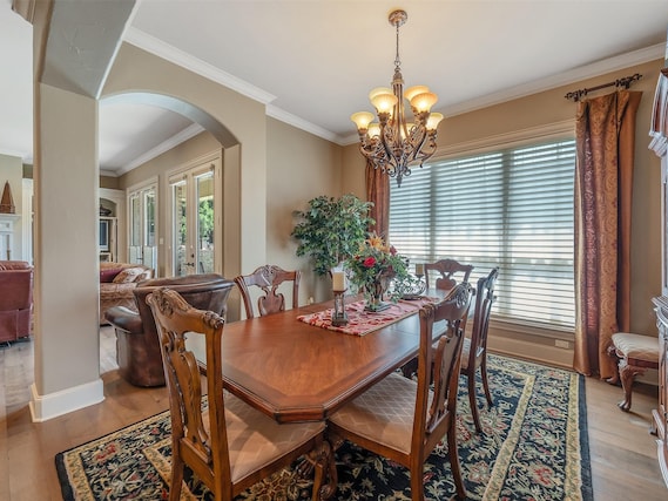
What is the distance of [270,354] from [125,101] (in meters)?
2.71

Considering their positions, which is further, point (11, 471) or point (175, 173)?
point (175, 173)

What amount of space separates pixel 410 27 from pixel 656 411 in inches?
127

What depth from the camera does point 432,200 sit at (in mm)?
4010

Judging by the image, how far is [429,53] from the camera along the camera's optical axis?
2697 mm

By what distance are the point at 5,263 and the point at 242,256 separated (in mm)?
2791

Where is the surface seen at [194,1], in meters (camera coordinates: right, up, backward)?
(-0.96, 1.72, -2.19)

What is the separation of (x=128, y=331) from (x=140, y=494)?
1.45 m

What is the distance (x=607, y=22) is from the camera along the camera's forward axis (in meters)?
2.24

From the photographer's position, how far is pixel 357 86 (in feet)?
10.8

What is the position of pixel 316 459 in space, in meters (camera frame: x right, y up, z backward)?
(-0.07, -0.88, -1.30)

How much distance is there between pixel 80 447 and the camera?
1922mm

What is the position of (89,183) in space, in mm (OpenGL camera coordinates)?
(-1826, 501, -2412)

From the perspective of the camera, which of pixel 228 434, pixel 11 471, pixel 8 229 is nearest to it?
pixel 228 434

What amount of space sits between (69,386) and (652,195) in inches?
193

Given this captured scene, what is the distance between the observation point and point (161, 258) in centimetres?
588

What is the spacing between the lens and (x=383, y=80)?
316cm

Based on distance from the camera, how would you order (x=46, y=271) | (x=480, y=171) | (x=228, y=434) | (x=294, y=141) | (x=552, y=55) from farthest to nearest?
(x=294, y=141) > (x=480, y=171) > (x=552, y=55) > (x=46, y=271) > (x=228, y=434)

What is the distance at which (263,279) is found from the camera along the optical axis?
239 cm

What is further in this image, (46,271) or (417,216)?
(417,216)

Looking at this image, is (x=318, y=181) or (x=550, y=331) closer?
(x=550, y=331)

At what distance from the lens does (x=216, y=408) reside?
991 mm

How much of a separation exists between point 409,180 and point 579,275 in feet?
7.44
